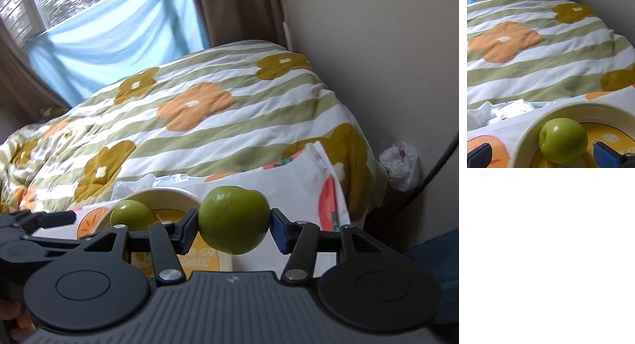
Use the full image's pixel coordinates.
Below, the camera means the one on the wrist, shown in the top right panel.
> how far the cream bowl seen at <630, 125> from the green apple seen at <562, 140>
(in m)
about 0.108 metres
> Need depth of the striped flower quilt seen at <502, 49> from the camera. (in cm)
about 65.3 centimetres
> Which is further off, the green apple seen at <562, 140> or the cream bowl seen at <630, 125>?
the cream bowl
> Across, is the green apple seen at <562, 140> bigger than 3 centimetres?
yes
